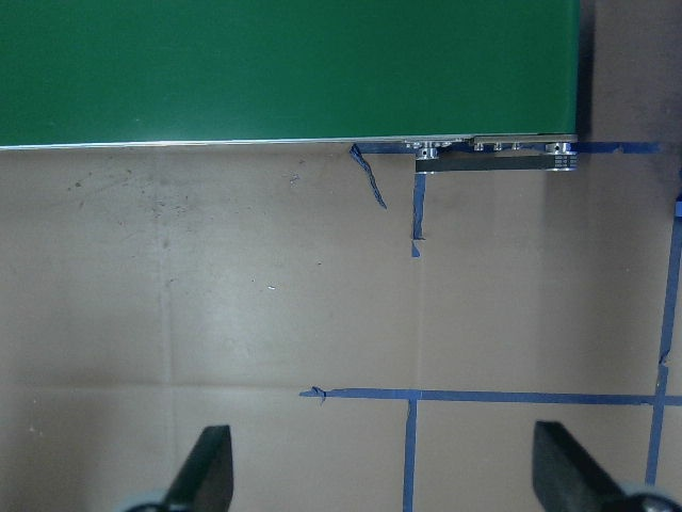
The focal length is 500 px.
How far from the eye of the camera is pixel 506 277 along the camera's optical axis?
0.47 metres

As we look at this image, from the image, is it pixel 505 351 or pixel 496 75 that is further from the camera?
pixel 505 351

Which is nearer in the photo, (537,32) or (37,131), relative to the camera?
(537,32)

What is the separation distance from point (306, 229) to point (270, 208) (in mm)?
40

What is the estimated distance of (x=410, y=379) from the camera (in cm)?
49.1

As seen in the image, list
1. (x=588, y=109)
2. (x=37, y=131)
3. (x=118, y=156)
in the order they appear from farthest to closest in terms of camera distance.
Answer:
(x=118, y=156), (x=588, y=109), (x=37, y=131)

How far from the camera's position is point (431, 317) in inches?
18.94

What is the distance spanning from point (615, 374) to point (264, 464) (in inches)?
14.19

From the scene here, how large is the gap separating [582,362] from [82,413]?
1.669 feet

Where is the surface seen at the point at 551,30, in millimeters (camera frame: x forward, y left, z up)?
(373, -157, 170)

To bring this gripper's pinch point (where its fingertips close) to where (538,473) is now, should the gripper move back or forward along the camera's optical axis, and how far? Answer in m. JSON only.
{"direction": "back", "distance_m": 0.019}

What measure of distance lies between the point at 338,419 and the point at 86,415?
0.864 feet

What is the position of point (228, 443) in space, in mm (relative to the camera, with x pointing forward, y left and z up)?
(144, 33, -55)

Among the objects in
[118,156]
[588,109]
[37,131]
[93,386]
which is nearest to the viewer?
[37,131]

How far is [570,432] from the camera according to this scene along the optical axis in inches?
19.28

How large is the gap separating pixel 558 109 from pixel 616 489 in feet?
1.09

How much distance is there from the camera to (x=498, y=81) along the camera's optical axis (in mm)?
380

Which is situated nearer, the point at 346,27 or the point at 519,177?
the point at 346,27

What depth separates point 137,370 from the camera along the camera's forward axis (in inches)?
19.93

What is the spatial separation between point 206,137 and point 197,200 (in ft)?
0.31

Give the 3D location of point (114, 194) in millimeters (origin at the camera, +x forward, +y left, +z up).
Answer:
(481, 222, 60)

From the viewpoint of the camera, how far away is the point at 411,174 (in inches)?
18.23

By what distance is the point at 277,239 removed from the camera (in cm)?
47.9

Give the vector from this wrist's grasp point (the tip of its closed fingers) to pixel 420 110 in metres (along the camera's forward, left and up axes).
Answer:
(0.226, -0.048, 0.171)

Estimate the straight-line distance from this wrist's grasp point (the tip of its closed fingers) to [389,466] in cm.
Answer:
38.1

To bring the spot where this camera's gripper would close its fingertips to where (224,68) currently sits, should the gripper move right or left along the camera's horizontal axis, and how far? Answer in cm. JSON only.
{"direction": "left", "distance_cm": 10.6}

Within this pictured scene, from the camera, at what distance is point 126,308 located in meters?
0.50
